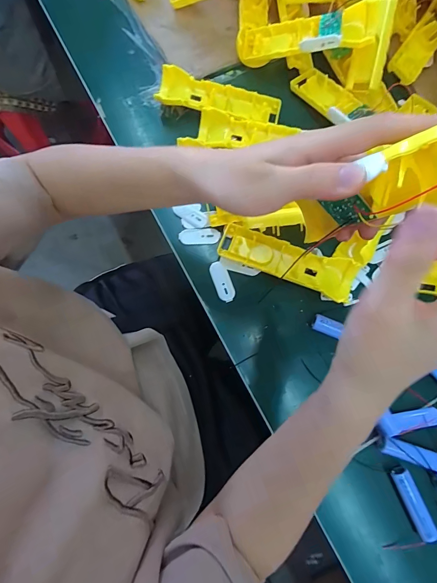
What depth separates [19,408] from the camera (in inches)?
9.22

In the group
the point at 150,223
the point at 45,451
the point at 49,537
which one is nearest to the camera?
the point at 49,537

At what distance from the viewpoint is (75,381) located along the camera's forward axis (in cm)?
29.2

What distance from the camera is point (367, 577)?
333mm

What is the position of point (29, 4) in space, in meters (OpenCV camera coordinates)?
(-0.368, -0.562, 0.629)

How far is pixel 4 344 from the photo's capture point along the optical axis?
0.241 m

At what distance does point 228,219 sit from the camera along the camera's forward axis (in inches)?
15.88

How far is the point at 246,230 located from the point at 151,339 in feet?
0.624

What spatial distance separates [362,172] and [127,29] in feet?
1.594

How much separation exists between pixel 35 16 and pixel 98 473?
33.02 inches

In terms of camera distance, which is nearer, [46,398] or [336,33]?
[46,398]

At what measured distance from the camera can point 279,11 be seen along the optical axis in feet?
1.471

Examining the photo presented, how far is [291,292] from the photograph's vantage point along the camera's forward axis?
397 millimetres

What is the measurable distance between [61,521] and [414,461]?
336 millimetres

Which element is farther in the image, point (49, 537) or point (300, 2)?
point (300, 2)

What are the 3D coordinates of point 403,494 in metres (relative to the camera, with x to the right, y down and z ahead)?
(0.189, 0.205, 0.339)

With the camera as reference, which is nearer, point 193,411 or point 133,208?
point 133,208

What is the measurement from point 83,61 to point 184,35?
154 millimetres

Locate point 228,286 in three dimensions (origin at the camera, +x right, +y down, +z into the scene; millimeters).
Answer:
(12, -7, 397)

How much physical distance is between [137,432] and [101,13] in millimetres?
585

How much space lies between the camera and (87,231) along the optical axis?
1.209m

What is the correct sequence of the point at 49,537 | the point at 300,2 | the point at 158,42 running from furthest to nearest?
the point at 158,42 → the point at 300,2 → the point at 49,537

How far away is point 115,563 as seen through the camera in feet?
0.705
